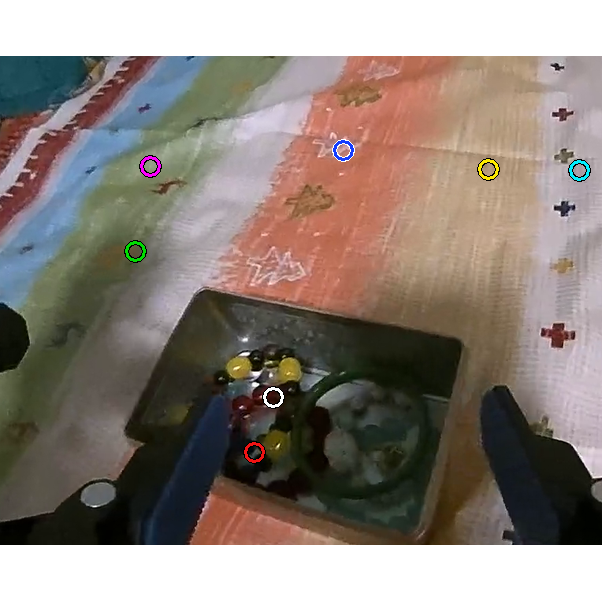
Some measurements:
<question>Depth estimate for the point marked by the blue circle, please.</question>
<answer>roughly 39.6 cm</answer>
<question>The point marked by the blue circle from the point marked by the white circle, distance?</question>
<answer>roughly 22.3 cm</answer>
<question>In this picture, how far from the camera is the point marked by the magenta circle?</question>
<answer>roughly 44.6 cm</answer>
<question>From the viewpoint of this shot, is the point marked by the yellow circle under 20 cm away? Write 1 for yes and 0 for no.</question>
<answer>0</answer>
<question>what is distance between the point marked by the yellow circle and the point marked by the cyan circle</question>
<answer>roughly 7.4 cm</answer>
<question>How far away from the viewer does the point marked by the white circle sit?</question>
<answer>roughly 27.8 cm</answer>
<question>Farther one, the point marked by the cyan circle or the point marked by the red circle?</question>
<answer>the point marked by the cyan circle</answer>
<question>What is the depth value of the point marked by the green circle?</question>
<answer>roughly 38.1 cm</answer>
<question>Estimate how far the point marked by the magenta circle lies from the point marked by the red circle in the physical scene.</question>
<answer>roughly 31.0 cm</answer>
